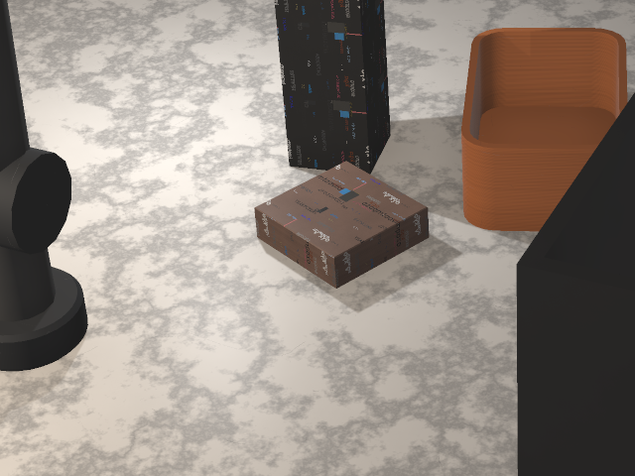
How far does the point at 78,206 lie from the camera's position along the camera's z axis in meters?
1.57

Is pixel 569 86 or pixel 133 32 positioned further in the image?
pixel 133 32

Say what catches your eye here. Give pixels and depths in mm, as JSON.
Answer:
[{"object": "bin", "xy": [535, 108], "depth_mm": 1653}]

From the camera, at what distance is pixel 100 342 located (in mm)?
1413

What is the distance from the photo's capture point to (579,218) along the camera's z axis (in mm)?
1142

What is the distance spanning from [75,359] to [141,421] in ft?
0.32

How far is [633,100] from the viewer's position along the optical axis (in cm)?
123.3

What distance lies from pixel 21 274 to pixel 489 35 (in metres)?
0.50

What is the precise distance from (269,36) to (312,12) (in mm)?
305

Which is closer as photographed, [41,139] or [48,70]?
[41,139]

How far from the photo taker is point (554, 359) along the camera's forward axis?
3.654ft

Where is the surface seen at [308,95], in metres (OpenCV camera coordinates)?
(-0.008, -0.122, 1.556)

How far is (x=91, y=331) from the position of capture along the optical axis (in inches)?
56.10

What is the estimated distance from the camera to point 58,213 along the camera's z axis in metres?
1.36

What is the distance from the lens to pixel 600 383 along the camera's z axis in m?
1.11

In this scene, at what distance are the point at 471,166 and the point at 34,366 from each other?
38.9 centimetres

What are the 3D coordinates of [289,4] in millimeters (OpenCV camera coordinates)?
(-24, -195, 1509)

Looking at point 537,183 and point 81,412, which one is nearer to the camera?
point 81,412
